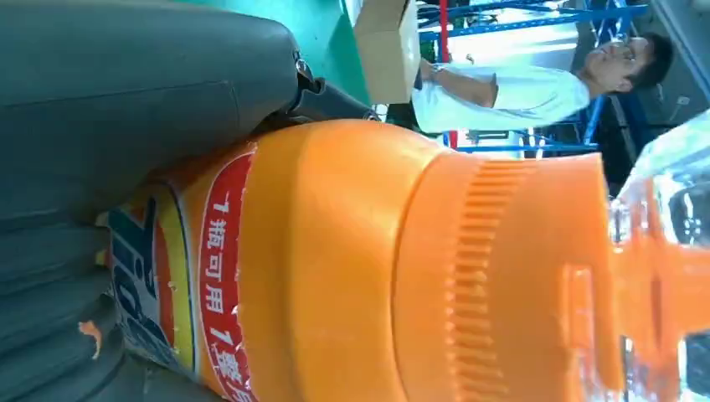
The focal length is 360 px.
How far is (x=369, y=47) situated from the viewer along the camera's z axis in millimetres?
841
